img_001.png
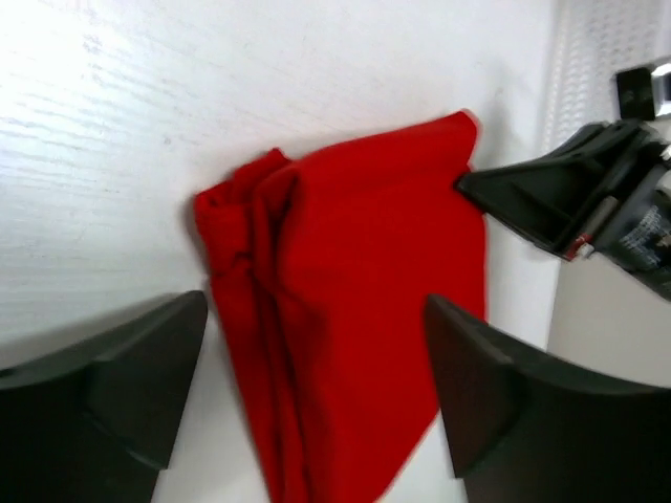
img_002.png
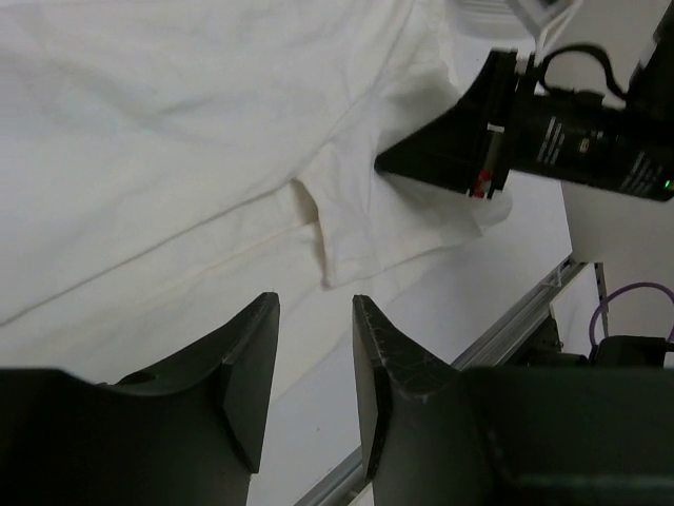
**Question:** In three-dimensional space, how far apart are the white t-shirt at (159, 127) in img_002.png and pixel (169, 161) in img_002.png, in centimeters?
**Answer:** 2.0 cm

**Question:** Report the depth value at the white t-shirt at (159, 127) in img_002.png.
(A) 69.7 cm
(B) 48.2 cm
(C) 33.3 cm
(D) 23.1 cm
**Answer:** (D)

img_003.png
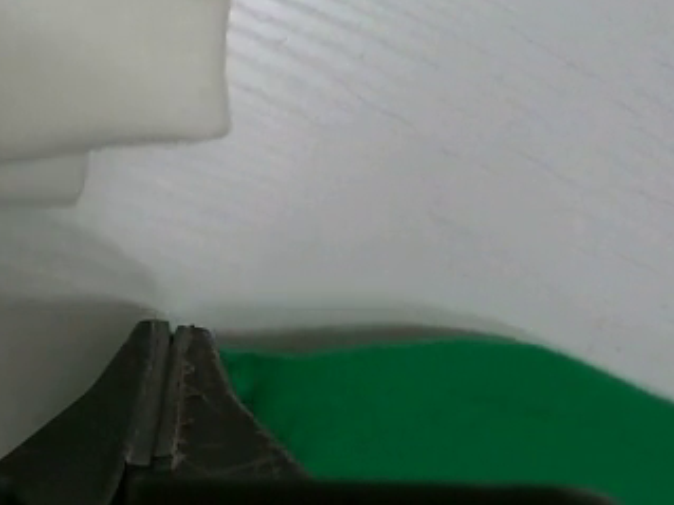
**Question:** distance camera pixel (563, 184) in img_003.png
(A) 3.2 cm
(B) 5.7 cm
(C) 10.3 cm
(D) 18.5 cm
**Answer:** (D)

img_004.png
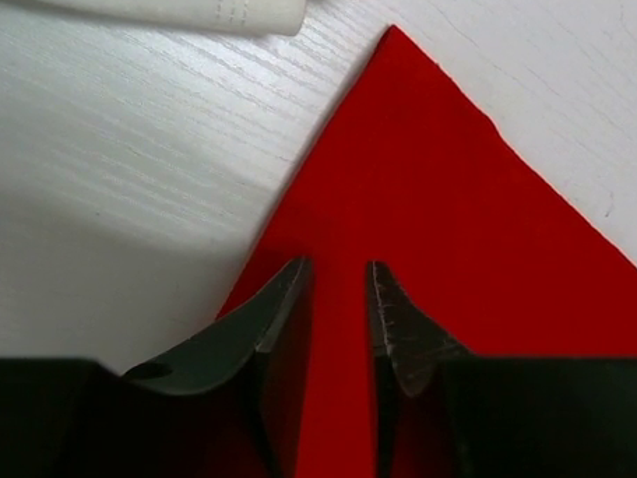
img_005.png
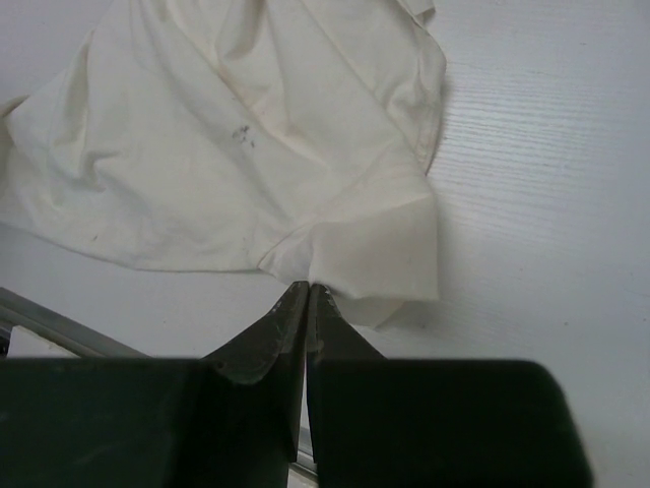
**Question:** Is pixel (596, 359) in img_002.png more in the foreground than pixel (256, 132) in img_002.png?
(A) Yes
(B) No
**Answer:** (B)

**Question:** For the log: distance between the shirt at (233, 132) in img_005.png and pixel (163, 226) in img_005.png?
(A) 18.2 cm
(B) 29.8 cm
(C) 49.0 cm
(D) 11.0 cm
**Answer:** (D)

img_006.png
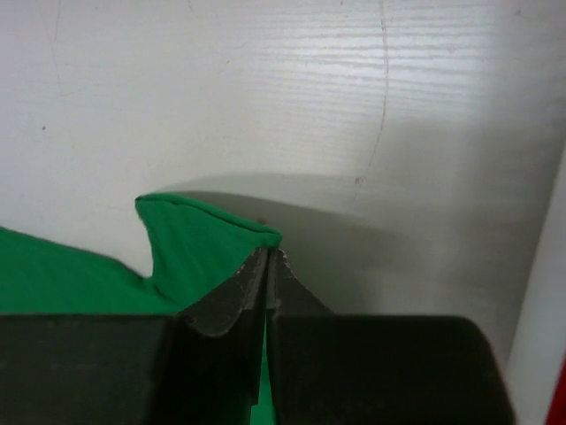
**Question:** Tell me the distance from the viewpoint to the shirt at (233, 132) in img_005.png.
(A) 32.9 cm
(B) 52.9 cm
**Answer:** (A)

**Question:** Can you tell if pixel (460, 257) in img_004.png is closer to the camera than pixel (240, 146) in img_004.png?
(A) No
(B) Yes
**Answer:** (A)

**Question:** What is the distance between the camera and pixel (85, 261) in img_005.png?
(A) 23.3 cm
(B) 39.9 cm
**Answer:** (B)

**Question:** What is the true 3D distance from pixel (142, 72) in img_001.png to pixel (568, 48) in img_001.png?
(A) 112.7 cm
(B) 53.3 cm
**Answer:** (B)

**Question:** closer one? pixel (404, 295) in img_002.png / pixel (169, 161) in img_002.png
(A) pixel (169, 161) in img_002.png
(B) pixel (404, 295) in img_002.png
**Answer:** (A)

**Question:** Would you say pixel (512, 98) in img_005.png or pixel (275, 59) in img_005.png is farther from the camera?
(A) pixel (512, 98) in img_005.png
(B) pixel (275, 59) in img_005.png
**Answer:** (B)

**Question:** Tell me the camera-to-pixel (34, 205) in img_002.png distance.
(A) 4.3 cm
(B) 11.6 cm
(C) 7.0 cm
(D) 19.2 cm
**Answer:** (D)

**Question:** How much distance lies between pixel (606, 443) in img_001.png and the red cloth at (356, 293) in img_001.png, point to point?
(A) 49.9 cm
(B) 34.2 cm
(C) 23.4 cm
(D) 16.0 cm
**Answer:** (D)

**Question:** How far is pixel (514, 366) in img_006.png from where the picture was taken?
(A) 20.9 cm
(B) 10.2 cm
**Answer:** (A)

